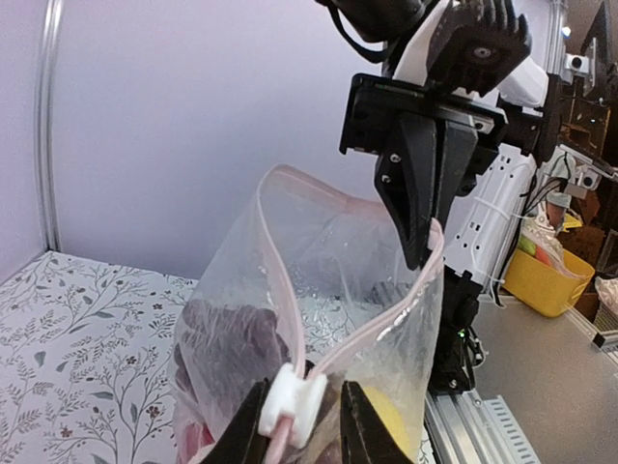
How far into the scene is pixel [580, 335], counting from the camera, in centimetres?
54.3

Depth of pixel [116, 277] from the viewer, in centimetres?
53.2

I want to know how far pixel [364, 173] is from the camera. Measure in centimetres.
59.8

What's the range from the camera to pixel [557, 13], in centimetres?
48.5

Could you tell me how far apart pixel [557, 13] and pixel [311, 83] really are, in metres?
0.613

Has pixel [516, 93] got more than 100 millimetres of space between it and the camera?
yep

